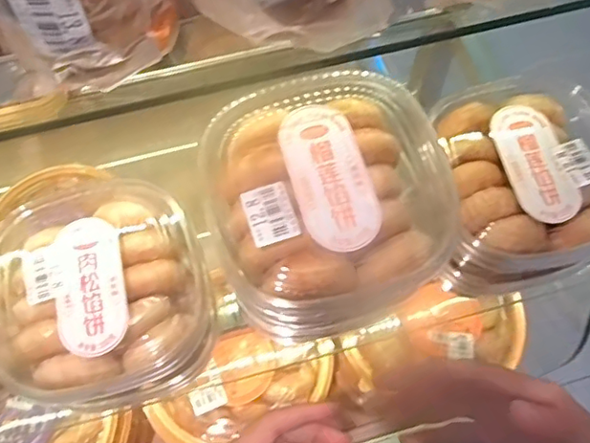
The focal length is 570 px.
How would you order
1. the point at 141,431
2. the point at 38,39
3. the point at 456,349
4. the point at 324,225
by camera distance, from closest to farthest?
the point at 38,39 < the point at 324,225 < the point at 456,349 < the point at 141,431

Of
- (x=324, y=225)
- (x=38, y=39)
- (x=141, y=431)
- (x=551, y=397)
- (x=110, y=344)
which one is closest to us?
(x=38, y=39)

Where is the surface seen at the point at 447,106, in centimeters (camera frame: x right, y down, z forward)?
(13.2, -9.9, 50.0)

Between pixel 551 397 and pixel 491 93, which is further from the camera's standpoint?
pixel 491 93

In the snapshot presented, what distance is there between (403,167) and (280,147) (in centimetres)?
9.2

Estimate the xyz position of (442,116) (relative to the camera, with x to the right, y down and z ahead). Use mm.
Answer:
(128, -91, 502)

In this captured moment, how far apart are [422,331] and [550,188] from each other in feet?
0.97

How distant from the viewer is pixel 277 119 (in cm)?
40.3

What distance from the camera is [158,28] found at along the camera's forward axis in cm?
29.3

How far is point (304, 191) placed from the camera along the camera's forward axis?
1.249 feet

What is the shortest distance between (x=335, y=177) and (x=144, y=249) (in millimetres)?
167

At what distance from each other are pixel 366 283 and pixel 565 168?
0.20m

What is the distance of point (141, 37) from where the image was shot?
0.947 ft

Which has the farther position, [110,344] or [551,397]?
[110,344]

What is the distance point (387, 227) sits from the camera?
409 mm

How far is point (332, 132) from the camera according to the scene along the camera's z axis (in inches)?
15.58

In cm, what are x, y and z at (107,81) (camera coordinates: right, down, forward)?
(-9.9, -7.4, 30.4)

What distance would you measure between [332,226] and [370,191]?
35 millimetres

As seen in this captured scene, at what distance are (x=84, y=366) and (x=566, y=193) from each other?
39.3 centimetres

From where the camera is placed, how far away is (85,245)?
17.45 inches

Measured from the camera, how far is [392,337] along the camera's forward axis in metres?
0.71

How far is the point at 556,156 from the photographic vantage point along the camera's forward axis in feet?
1.55

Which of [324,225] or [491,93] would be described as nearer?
[324,225]
